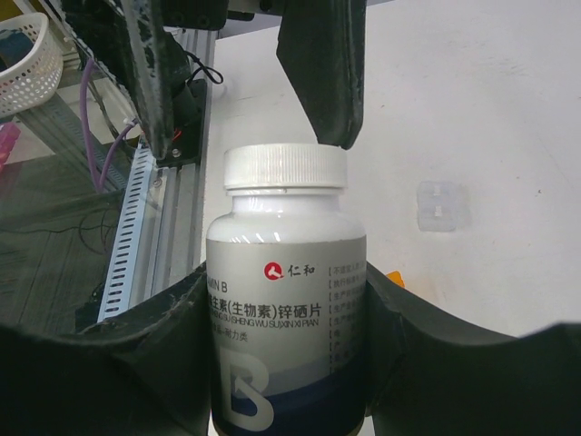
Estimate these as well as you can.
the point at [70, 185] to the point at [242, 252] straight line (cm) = 61
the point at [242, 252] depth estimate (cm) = 9
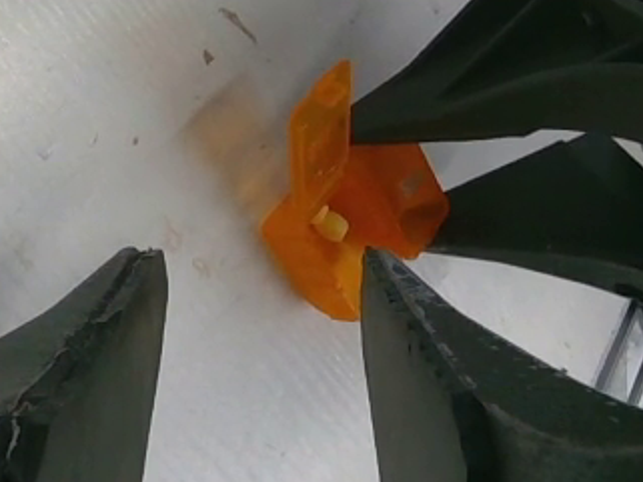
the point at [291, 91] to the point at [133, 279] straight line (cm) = 14
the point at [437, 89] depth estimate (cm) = 23
